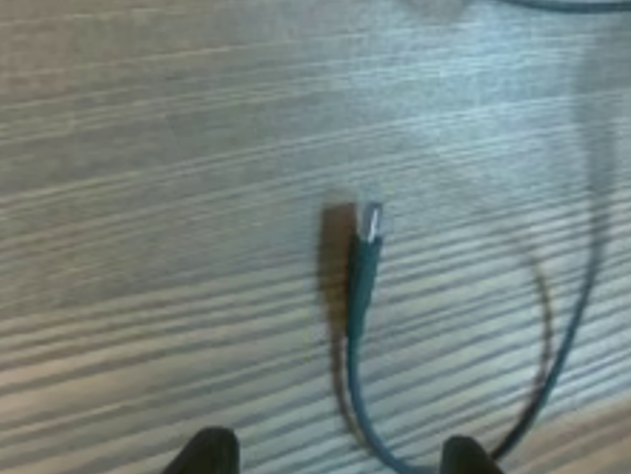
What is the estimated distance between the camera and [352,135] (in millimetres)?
331

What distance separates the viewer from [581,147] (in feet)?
1.29

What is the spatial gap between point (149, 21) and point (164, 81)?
0.063ft

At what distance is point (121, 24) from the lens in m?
0.28

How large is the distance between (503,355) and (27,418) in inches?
7.62

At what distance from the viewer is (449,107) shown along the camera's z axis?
353mm

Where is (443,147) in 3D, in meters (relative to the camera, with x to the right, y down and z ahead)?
(0.050, -0.035, 0.355)

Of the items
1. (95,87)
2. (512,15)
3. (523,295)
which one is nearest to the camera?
(95,87)

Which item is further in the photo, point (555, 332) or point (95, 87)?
point (555, 332)

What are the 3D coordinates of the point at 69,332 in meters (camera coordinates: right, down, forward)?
(-0.074, 0.028, 0.288)

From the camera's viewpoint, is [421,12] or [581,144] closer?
[421,12]

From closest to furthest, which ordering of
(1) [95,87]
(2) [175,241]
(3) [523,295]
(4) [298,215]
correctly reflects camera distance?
1. (1) [95,87]
2. (2) [175,241]
3. (4) [298,215]
4. (3) [523,295]

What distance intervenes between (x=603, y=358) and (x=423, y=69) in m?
0.17

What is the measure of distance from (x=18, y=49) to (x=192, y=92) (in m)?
0.06

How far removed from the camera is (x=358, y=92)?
33.0 centimetres

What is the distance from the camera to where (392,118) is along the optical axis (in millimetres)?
339

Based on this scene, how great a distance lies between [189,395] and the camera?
313 mm

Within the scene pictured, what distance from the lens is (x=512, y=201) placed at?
37.7 cm

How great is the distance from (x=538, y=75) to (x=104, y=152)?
185 mm

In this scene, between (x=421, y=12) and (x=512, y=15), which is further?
(x=512, y=15)

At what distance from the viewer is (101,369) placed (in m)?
0.29

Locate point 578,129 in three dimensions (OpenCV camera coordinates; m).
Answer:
(0.113, -0.046, 0.392)

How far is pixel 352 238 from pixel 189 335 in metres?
0.07
